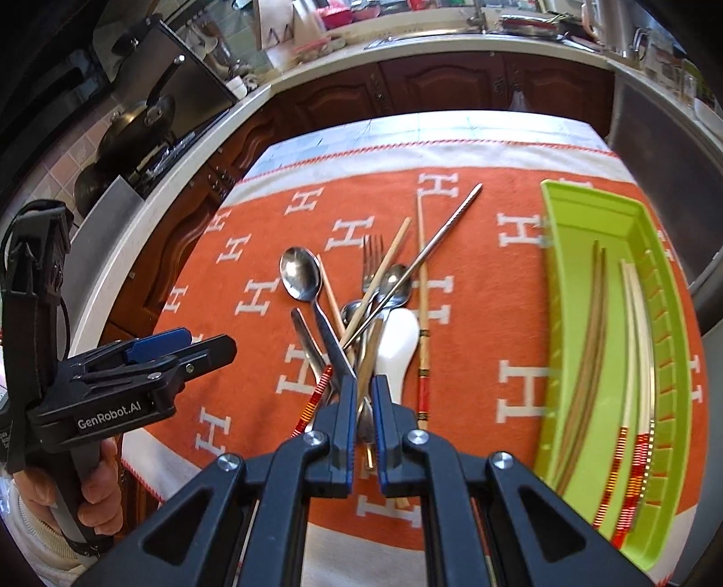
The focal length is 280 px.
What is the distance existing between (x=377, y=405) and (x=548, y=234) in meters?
0.192

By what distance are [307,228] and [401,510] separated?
0.296m

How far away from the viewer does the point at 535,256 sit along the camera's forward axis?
0.205m

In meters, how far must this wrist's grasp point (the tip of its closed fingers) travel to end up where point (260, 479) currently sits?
0.072

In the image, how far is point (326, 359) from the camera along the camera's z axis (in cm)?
21.9

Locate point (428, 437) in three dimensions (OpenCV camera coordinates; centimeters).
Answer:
(2.1, 4.0, 7.9)

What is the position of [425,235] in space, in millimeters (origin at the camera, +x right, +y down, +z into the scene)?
(60, -72, 251)

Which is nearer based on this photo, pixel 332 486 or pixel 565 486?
pixel 332 486

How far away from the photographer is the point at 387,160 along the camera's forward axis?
0.334 meters

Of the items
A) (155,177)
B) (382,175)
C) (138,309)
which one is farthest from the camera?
(155,177)

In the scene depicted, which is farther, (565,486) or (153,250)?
(153,250)

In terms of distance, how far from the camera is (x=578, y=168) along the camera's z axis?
0.772ft

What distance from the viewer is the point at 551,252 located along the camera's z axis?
17.7 centimetres

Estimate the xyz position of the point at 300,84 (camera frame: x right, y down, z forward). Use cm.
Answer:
(-19.3, -70.9, 63.1)

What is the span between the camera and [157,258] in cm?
42.0

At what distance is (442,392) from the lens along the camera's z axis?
0.181m

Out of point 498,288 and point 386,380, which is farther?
point 498,288

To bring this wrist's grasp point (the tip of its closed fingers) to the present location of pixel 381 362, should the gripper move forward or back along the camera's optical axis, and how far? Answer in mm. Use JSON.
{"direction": "forward", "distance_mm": 58}

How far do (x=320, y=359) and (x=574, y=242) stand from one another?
0.252m

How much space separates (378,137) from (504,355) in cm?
38.1

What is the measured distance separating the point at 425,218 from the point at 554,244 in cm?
13.5

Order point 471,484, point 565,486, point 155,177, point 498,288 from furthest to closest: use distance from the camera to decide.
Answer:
1. point 155,177
2. point 498,288
3. point 565,486
4. point 471,484

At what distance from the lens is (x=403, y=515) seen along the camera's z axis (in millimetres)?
146

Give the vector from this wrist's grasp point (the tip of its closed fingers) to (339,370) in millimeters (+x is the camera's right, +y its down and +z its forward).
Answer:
(-17, 6, 64)

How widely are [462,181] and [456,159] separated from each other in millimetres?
49

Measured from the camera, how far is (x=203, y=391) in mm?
245

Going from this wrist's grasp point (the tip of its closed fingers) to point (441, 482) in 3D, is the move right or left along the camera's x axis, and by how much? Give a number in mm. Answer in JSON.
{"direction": "right", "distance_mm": 19}
